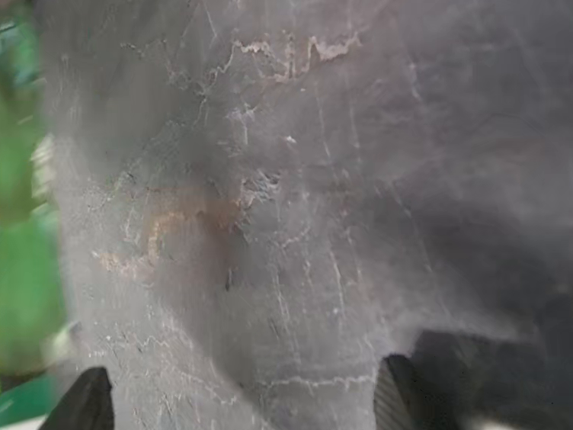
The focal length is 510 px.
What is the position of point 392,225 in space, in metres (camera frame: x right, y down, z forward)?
(0.019, 0.001, 0.100)

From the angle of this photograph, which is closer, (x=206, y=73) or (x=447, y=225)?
(x=447, y=225)

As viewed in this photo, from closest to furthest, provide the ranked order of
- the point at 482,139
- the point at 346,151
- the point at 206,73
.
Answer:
the point at 482,139
the point at 346,151
the point at 206,73

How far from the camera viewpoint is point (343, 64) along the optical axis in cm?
10.4

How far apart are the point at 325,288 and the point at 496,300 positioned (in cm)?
4.2

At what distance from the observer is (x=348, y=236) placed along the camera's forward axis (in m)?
0.111

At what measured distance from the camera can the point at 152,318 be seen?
219 mm

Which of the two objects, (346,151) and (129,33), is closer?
(346,151)

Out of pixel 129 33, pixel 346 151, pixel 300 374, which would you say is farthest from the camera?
pixel 129 33

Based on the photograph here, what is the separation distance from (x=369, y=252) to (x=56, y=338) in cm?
9.0

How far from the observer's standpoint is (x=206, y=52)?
6.02 inches

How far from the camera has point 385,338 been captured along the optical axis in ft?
0.348

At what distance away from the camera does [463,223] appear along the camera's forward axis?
8.8cm

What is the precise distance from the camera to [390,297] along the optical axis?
0.339 ft

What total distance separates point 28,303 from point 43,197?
0.089 ft

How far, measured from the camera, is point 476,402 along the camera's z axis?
0.301 ft

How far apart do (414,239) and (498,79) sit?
3.0 cm

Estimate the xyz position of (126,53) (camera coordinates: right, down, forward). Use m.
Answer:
(-0.072, -0.067, 0.215)

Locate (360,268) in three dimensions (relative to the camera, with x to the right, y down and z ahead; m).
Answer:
(0.015, 0.009, 0.109)

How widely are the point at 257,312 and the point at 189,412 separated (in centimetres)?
6.9

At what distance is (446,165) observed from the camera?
88 millimetres

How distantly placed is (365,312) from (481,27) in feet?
0.186

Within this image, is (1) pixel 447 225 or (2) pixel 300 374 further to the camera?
(2) pixel 300 374
